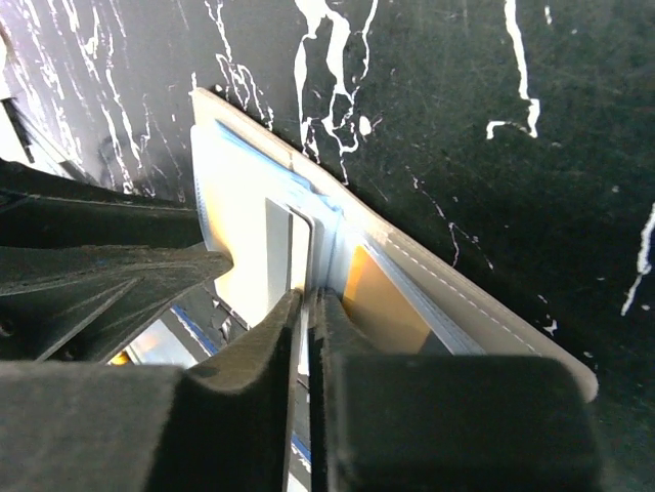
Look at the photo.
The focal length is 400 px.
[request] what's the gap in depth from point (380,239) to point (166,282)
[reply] 50 millimeters behind.
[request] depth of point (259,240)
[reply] Point (259,240) sits about 152 millimeters away.
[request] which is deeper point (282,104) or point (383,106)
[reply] It's point (282,104).
